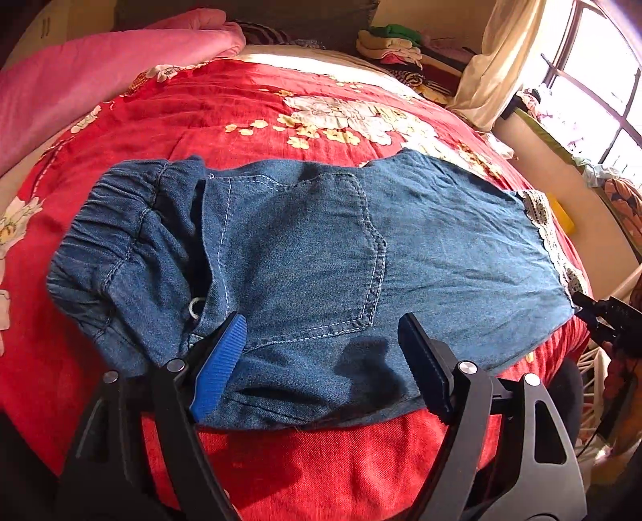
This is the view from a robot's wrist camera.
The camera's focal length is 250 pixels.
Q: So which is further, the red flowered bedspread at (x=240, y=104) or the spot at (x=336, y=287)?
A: red flowered bedspread at (x=240, y=104)
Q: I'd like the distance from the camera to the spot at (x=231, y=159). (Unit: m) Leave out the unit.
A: 0.196
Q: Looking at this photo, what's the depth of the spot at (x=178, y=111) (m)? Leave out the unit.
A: 0.229
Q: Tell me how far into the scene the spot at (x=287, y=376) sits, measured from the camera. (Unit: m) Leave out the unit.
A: 0.099
